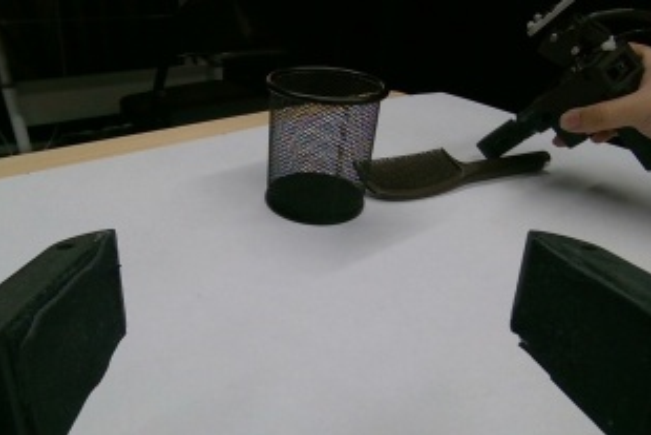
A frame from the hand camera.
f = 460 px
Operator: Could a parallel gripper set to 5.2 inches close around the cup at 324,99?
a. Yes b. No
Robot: a
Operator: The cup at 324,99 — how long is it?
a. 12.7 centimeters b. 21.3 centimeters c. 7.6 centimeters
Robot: a
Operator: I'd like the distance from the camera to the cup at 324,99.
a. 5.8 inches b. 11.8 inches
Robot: b
